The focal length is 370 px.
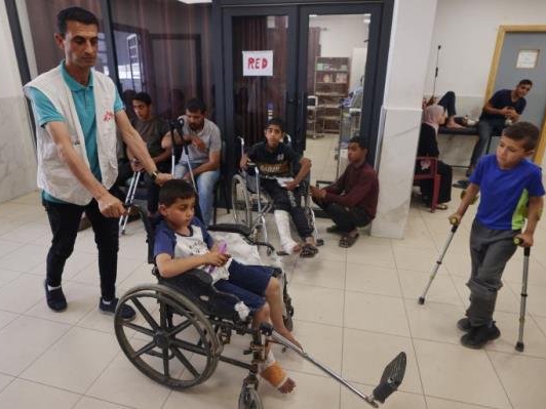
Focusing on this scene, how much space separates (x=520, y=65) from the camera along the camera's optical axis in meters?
5.01

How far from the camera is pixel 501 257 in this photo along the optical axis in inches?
72.1

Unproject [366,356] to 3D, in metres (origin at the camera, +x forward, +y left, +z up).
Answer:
(1.87, -0.47, -0.76)

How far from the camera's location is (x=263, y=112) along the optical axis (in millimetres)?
3547

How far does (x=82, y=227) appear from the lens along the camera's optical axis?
10.5 feet

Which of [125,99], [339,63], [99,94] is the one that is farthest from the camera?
[339,63]

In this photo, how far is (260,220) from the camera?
2807 mm

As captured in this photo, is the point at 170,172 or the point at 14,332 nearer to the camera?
the point at 14,332

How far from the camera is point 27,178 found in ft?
13.4

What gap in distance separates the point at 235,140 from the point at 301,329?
2064mm

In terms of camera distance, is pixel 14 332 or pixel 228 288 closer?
pixel 228 288

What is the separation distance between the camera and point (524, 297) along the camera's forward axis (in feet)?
6.27

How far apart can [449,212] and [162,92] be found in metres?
3.23

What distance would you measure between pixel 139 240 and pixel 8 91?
233cm

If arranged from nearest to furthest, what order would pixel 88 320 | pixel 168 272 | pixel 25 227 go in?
pixel 168 272 < pixel 88 320 < pixel 25 227

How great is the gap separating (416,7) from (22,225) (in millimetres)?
3703

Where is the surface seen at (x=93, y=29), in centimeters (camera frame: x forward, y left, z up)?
(155, 76, 75)

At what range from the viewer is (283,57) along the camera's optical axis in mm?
3295

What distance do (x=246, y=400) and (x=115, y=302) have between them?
42.4 inches

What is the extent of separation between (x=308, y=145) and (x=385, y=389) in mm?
5260

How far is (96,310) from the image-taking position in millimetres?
2170

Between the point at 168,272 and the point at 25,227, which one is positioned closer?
the point at 168,272

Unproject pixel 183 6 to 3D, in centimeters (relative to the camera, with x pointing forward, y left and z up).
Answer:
(350, 86, 189)
